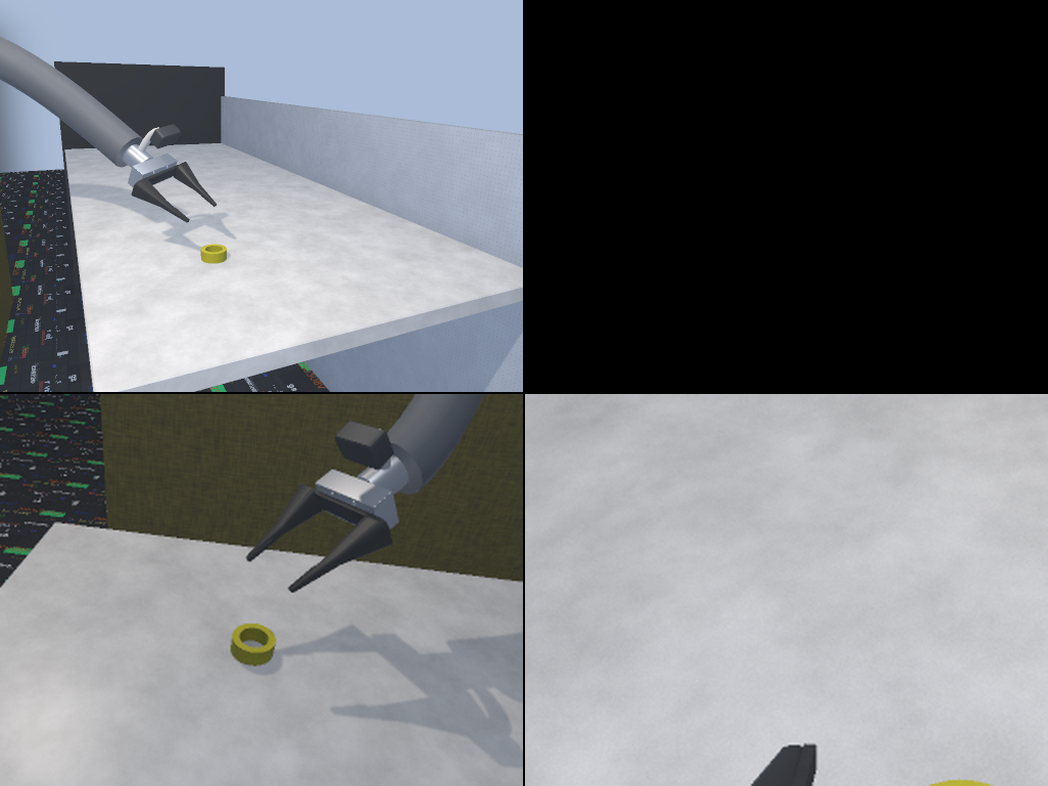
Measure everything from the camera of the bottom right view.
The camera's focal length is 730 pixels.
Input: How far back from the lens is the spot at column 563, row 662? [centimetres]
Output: Maybe 31.2 centimetres.
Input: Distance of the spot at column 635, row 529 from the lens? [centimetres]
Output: About 36.8 centimetres from the camera.
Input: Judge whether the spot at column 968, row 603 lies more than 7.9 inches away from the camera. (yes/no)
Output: yes
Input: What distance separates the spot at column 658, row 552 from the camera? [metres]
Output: Estimated at 0.350 metres.
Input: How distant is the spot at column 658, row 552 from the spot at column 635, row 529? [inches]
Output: approx 1.0 inches
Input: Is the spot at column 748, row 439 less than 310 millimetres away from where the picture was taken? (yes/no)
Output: no
